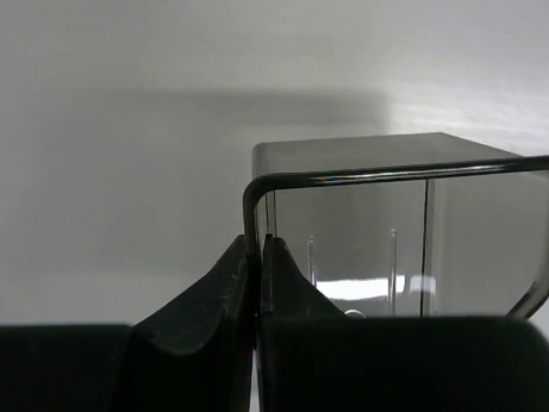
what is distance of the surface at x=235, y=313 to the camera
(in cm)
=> I'd estimate 8.7 cm.
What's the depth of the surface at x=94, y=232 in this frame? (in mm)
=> Approximately 244 mm.
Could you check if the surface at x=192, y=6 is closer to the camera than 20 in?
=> Yes.
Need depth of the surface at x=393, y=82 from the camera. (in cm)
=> About 21.6 cm from the camera.
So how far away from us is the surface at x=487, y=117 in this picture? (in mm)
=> The depth is 218 mm.
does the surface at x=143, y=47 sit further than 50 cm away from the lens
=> No.
